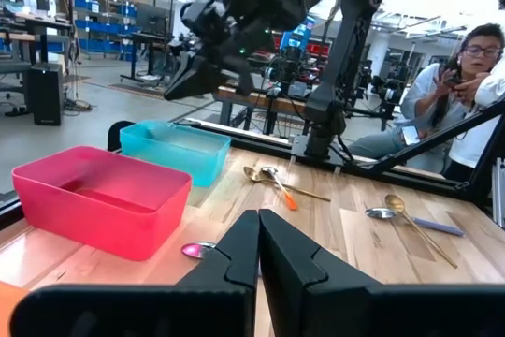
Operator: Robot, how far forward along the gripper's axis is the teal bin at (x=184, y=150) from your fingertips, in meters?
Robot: 0.403 meters
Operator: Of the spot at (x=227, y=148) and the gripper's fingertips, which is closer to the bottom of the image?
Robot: the gripper's fingertips
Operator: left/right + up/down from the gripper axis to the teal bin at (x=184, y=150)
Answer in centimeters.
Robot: left 9.4 centimeters, down 8.7 centimeters
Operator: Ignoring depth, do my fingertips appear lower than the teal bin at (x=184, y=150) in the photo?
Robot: yes
